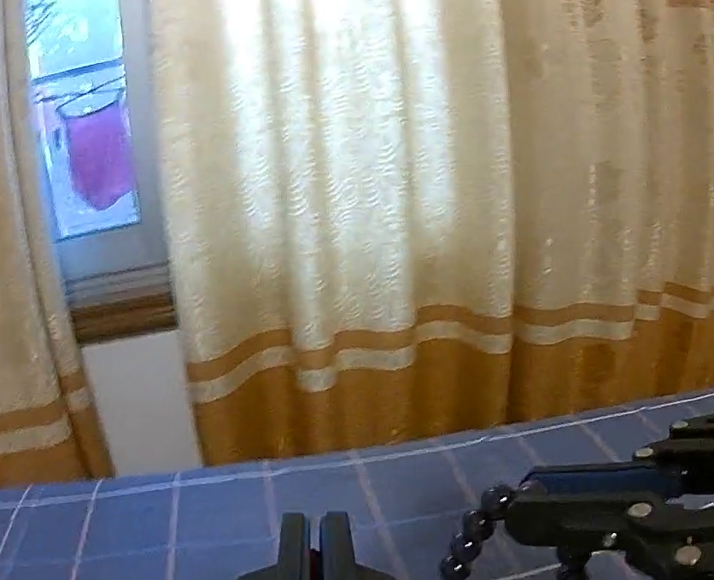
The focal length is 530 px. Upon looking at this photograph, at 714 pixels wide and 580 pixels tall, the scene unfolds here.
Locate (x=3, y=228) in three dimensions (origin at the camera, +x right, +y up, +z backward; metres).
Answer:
(-0.468, 0.106, -0.592)

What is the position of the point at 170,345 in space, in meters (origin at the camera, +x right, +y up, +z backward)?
(-0.311, -0.087, -0.836)

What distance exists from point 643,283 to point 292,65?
0.832 m

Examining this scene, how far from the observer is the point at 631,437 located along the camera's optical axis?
1.738 ft

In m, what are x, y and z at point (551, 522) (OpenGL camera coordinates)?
(0.066, -0.073, -0.153)

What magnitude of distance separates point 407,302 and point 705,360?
2.862 feet

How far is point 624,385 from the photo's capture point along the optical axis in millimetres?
1009

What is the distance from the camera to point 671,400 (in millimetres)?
607

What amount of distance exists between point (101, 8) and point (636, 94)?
987mm

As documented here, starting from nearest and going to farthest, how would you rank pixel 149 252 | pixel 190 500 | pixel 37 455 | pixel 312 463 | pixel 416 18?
pixel 190 500, pixel 312 463, pixel 37 455, pixel 416 18, pixel 149 252

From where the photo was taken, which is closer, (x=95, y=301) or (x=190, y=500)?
(x=190, y=500)

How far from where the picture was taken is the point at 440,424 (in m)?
0.958

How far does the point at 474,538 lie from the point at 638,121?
0.936m

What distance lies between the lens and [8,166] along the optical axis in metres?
0.587

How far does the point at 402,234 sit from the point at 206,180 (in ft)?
0.985

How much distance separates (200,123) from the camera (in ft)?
2.268

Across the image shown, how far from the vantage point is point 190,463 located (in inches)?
34.99

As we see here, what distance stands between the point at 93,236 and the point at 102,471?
1.375 feet

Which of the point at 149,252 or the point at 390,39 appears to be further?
the point at 149,252

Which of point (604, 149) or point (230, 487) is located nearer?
point (230, 487)

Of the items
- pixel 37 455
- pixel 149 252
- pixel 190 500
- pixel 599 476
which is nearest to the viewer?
pixel 599 476

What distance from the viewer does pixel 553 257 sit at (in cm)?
90.4

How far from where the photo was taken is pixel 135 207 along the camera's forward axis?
89.8 centimetres
